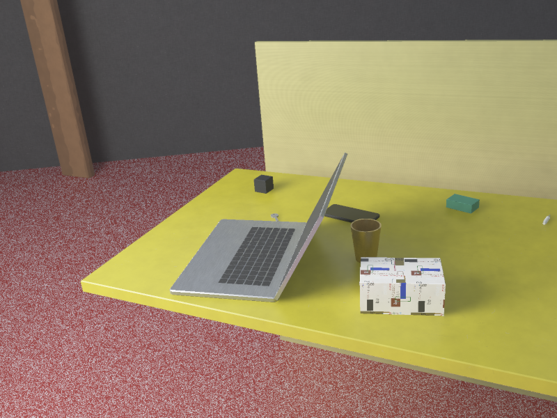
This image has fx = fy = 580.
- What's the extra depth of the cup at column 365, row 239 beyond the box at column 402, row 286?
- 0.17 metres
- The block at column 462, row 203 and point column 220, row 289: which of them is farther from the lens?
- The block at column 462, row 203
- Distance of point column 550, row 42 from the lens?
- 1.57 metres
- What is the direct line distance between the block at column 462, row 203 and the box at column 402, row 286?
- 0.49 metres
